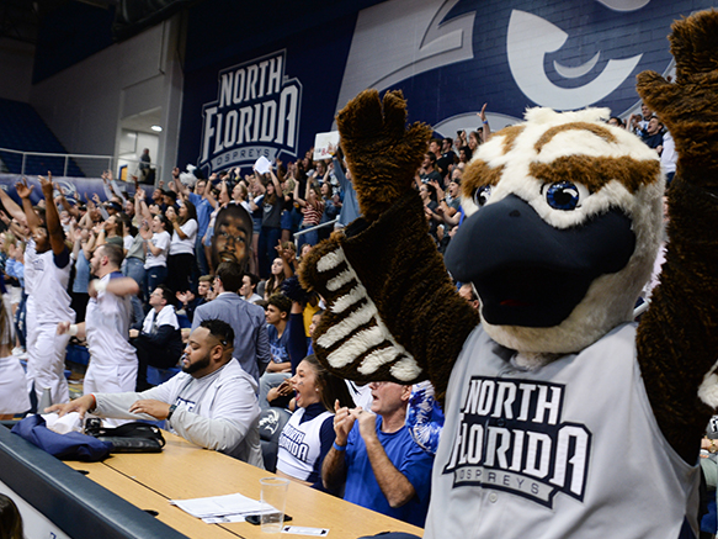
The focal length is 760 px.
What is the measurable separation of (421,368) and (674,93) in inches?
29.3

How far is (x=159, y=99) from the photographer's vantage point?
49.6 ft

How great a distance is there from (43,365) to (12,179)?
9897 millimetres

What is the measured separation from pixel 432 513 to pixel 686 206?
0.70 m

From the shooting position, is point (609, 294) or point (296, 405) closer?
point (609, 294)

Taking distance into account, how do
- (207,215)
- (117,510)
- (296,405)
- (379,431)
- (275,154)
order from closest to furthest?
(117,510) → (379,431) → (296,405) → (207,215) → (275,154)

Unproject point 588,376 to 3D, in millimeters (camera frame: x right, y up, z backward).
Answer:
(368, -172, -1202)

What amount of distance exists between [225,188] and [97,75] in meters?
9.39

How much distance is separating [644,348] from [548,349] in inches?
6.4

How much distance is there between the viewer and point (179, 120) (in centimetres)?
1491

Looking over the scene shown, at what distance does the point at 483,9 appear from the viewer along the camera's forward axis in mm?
9318

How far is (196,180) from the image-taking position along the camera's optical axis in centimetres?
1275

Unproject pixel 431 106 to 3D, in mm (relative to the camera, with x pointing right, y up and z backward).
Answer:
(963, 2150, -9931)

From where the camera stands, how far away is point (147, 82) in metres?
15.6

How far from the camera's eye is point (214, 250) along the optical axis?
9.41 metres

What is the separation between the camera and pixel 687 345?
44.1 inches

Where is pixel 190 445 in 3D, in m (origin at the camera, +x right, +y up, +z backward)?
(-0.66, -0.70, -3.14)

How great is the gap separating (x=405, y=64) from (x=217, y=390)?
309 inches

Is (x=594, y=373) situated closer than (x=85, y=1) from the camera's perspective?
Yes

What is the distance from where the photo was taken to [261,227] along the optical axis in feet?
32.1

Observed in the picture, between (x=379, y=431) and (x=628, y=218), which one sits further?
(x=379, y=431)

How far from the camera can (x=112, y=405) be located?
348 centimetres

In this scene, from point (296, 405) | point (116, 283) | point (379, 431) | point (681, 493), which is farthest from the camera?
point (116, 283)
